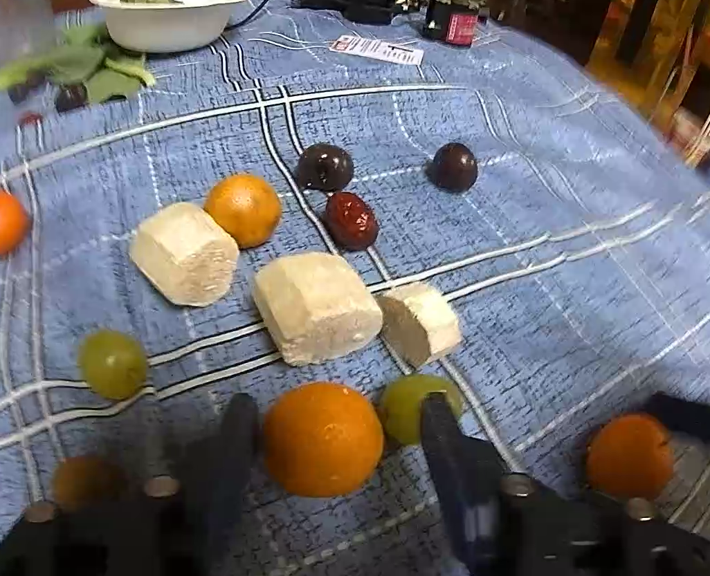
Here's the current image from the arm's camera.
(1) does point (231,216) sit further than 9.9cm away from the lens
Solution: yep
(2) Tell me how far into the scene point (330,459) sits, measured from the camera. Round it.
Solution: 10cm
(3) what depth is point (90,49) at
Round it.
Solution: 28cm
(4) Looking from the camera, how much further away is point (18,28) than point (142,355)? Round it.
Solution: 12cm
